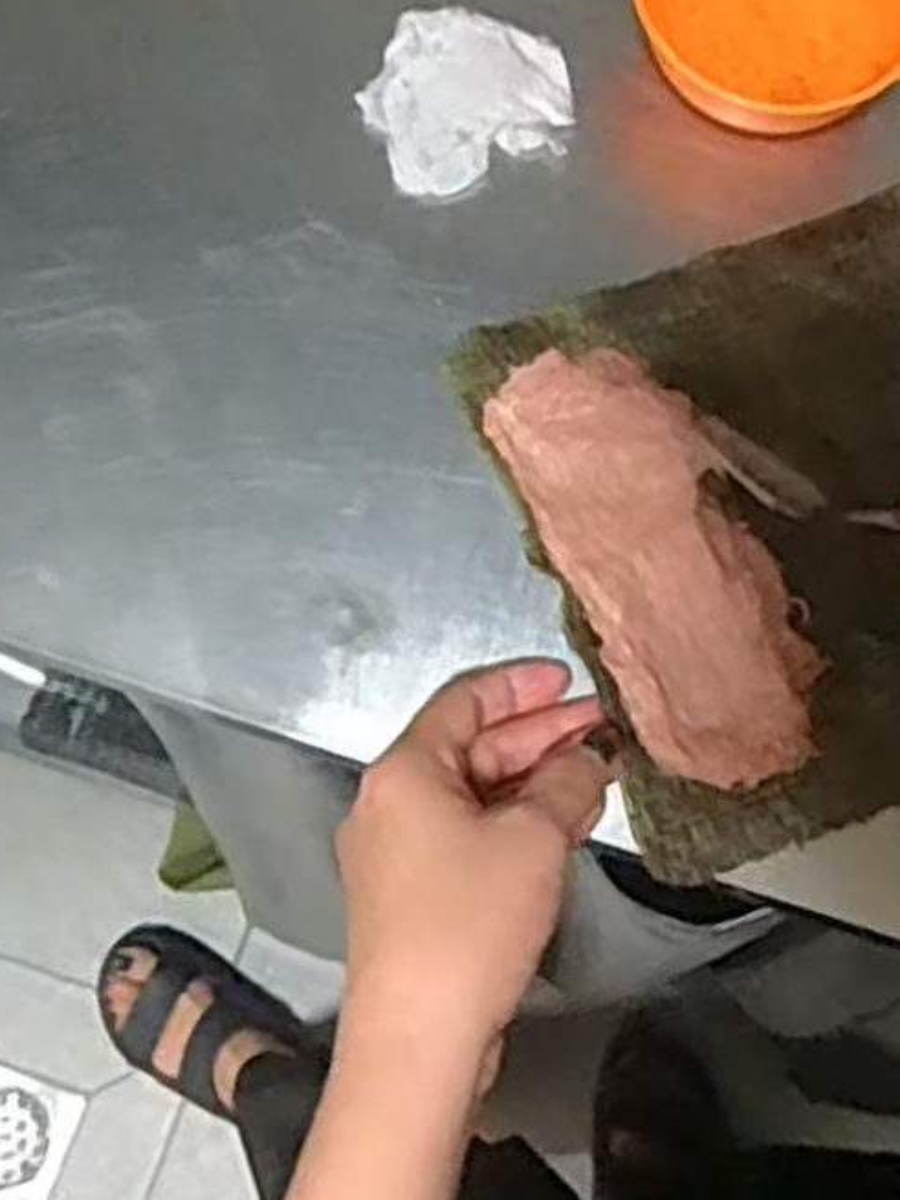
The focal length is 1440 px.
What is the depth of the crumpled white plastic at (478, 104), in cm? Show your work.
Edges: (355, 103), (574, 103)
Physical size ≈ 8.2 cm
Size in pixels = 574 - 355 = 219 px
Depth = focal length × physical size / size in pixels = 1440 × 8.2 / 219 = 53.9 cm
